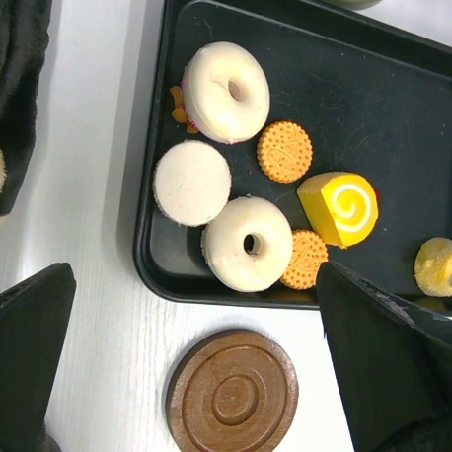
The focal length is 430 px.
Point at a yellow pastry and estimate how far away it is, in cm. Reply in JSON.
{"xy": [337, 195], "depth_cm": 32.6}
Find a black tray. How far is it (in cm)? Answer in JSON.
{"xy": [395, 101], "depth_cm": 38.8}
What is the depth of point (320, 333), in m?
0.366
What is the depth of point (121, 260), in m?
0.306
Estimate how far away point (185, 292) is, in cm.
30.5
